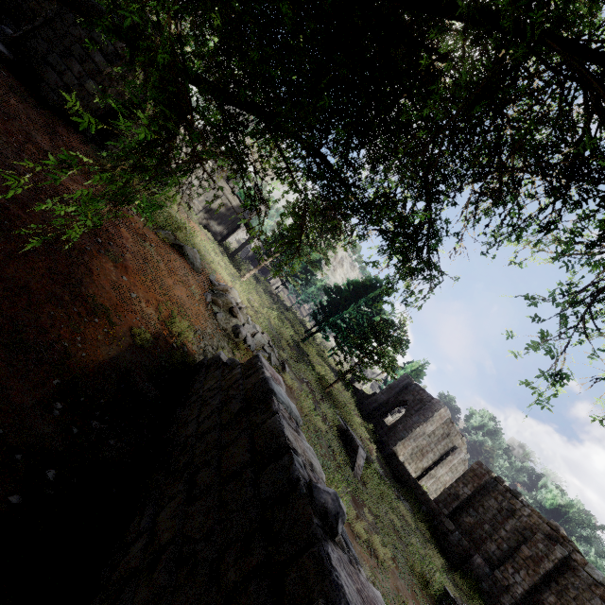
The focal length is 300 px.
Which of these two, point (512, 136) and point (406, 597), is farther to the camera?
point (406, 597)

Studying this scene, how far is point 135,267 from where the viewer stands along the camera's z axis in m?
8.46

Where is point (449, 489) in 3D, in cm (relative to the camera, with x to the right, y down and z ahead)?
(1019, 1294, 2097)

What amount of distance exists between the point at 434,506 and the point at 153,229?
24071mm

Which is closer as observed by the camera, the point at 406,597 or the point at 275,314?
the point at 406,597

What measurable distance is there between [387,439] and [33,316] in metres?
27.0

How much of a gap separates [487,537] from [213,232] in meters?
29.4

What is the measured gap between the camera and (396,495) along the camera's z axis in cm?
1883

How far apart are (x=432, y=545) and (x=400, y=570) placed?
754cm

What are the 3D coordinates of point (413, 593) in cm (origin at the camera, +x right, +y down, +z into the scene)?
(383, 1002, 1043)

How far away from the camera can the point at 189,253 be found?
1270cm

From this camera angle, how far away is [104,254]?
748 centimetres

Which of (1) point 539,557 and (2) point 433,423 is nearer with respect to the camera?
(1) point 539,557

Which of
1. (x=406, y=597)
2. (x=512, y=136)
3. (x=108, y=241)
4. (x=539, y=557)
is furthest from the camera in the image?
(x=539, y=557)

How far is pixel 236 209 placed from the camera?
27.7 meters

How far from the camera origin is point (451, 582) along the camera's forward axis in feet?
45.8

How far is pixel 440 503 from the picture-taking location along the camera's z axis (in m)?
20.6

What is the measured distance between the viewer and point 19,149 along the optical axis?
7.61 meters

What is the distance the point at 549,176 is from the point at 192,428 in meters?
5.51

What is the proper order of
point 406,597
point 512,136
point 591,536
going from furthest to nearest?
1. point 591,536
2. point 406,597
3. point 512,136

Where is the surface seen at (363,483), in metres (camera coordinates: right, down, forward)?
(3.08, 9.14, 15.27)

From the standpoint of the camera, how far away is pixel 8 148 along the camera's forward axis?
23.5 ft

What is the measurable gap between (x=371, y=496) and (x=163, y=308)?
1337 centimetres
